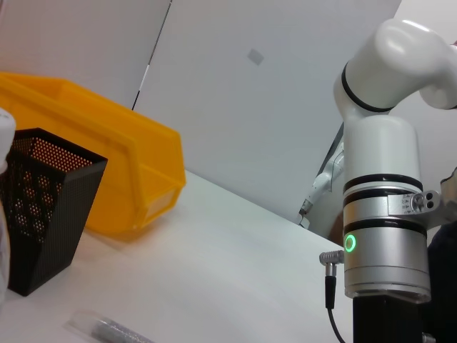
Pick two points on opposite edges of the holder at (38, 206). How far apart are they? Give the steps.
Physical size ≈ 13.1 cm
Edges: (10, 289), (64, 139)
Apparent size = √((64 − 10)² + (289 − 139)²) = 159 px
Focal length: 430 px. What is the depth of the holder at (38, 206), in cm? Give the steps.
Depth = focal length × physical size / apparent size = 430 × 13.1 / 159 = 35.4 cm
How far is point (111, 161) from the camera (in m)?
0.46
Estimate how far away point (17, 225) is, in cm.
33.1
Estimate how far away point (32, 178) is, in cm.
32.4
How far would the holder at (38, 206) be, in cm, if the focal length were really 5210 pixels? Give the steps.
Depth = focal length × physical size / apparent size = 5210 × 13.1 / 159 = 429.3 cm
